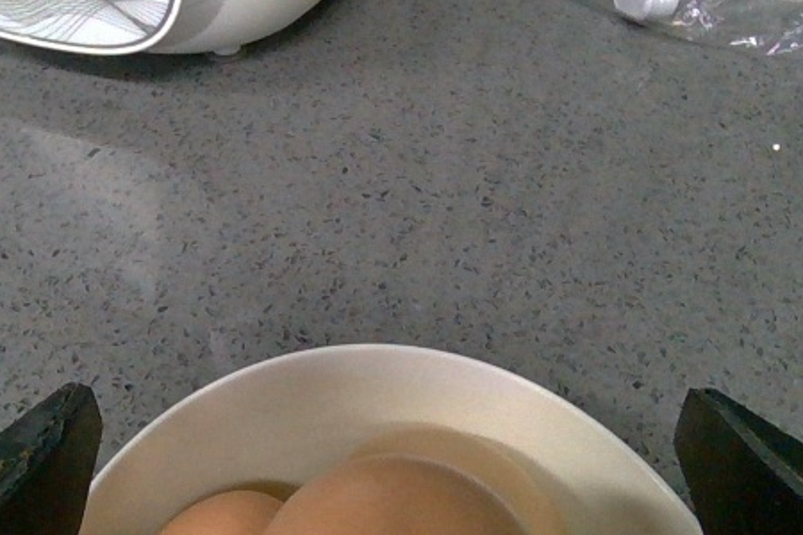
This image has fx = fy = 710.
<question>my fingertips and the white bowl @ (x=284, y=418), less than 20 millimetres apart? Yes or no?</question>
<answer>no</answer>
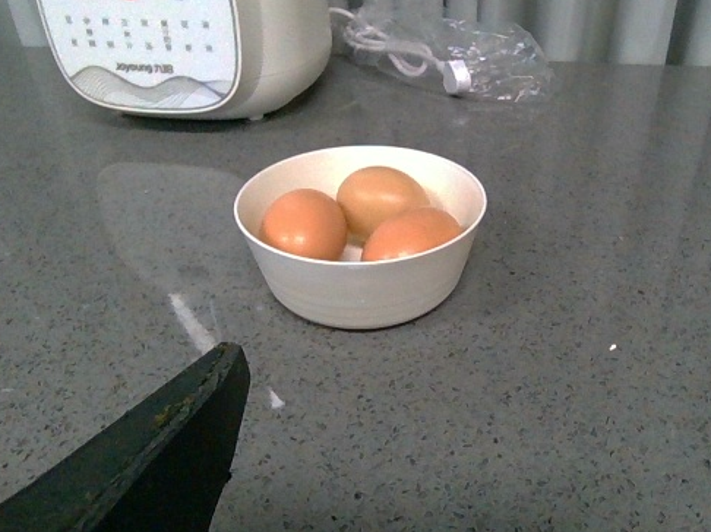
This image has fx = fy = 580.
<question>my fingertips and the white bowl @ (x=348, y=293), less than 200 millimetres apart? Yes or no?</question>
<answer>yes</answer>
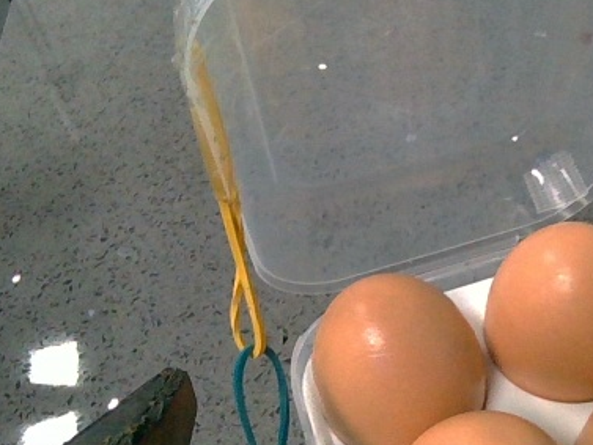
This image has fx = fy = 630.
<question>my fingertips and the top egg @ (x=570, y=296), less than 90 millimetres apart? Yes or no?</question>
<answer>yes</answer>
